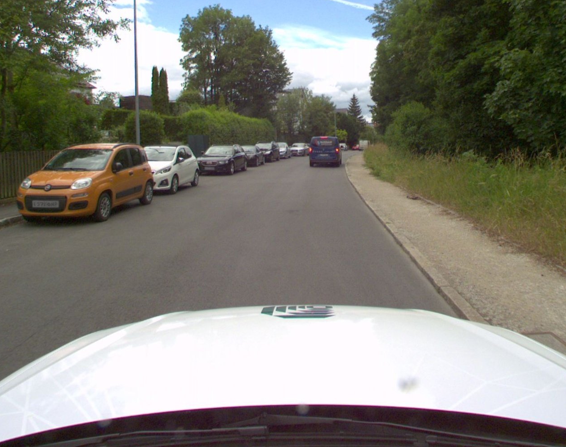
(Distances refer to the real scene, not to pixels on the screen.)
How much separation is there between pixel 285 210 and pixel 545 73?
6744 millimetres

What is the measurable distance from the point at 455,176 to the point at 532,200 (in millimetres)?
3038

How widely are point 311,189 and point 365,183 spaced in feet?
7.72

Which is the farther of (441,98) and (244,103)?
(244,103)

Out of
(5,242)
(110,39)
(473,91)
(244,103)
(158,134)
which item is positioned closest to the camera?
(5,242)

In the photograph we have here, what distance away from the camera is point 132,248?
6631 millimetres

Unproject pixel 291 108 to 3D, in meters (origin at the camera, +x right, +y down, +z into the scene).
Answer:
(1.55, -19.59, 73.48)

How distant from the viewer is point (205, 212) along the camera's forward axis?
974 centimetres

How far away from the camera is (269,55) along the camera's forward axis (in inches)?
1773

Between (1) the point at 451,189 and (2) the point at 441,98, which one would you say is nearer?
(1) the point at 451,189

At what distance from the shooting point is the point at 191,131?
28222mm

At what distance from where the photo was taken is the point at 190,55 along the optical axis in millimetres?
48773

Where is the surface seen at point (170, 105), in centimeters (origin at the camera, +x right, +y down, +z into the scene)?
(-913, -943, 3449)

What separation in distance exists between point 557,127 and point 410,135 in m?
12.1

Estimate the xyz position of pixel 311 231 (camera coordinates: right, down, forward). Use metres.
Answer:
(0.50, 0.12, 7.60)

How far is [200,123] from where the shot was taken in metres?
28.1

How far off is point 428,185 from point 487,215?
3555mm

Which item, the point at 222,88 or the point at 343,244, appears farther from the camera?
the point at 222,88

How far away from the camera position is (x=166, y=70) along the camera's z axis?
1271 inches

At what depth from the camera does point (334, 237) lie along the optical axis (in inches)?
280

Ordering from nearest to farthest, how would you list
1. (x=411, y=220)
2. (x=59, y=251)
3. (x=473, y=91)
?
(x=59, y=251), (x=411, y=220), (x=473, y=91)

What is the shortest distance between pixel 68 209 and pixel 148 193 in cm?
296

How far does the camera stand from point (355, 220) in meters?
8.56
